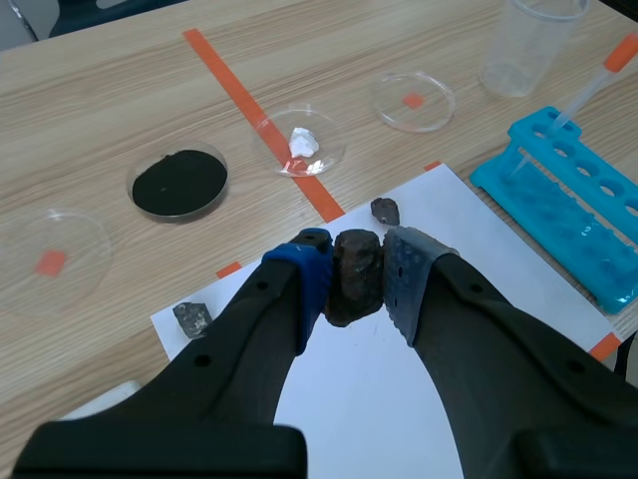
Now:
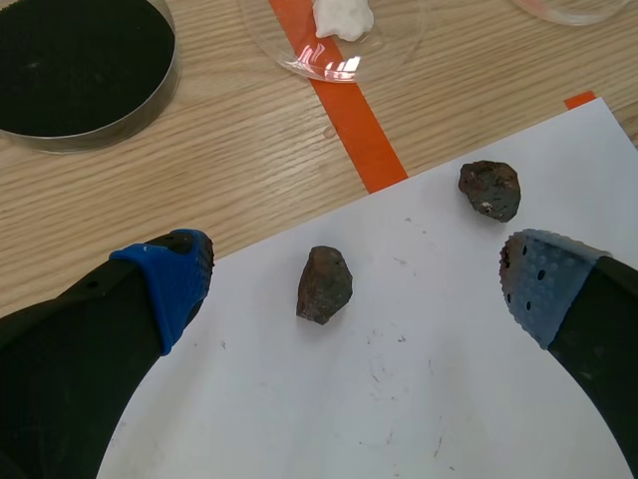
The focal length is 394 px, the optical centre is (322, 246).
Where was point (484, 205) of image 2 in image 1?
[383, 218]
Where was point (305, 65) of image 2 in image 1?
[288, 171]
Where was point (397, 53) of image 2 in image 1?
[333, 158]
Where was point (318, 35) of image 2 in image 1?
[293, 156]
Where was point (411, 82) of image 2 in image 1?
[342, 170]
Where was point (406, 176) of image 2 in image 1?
[344, 213]
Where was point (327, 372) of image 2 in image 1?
hidden
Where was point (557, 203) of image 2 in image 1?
[425, 215]
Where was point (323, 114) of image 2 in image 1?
[299, 191]
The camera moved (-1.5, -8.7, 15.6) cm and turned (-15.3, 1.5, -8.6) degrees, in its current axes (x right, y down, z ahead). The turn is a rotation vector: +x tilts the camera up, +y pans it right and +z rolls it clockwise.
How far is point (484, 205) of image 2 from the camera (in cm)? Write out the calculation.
In image 1: (383, 218)
Lens distortion: small
Corrected for the turn = (383, 218) rotated by (15.3, -1.5, 8.6) degrees = (387, 118)
Disparity in x = 387 − 484 = -97 px
Pixels from centre = 387 − 322 = 65 px
Depth = (focal length × move right − pixels from centre × move ahead) ÷ disparity = (394 × (-1.5) − 65 × 15.6) ÷ (-97) = (-591 − 1014) ÷ (-97) = -1605 ÷ (-97) = 16.5 cm
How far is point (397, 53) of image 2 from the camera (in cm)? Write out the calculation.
In image 1: (333, 158)
Lens distortion: small
Corrected for the turn = (333, 158) rotated by (15.3, -1.5, 8.6) degrees = (346, 40)
Disparity in x = 346 − 397 = -51 px
Pixels from centre = 346 − 322 = 24 px
Depth = (focal length × move right − pixels from centre × move ahead) ÷ disparity = (394 × (-1.5) − 24 × 15.6) ÷ (-51) = (-591 − 374.4) ÷ (-51) = -965.4 ÷ (-51) = 18.9 cm
